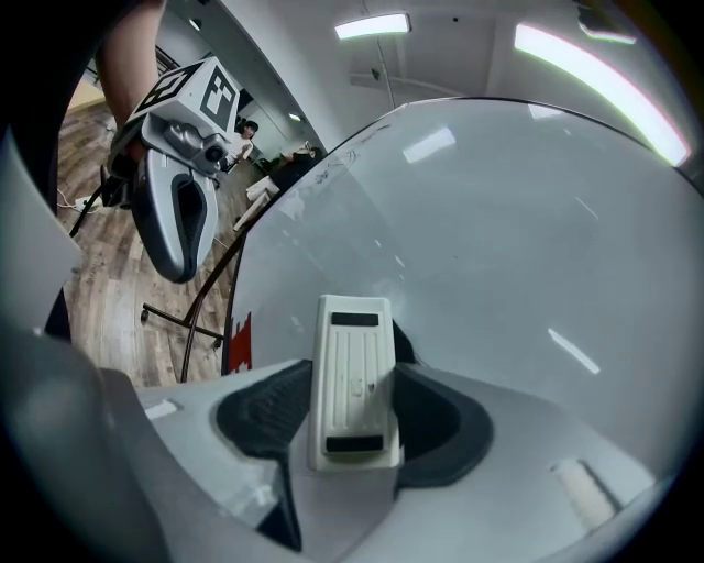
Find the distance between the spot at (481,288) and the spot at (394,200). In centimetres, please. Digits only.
16.1
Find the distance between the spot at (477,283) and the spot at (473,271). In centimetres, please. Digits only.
1.1
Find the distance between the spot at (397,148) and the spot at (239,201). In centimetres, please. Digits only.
370.5
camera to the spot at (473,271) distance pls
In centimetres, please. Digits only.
11.9
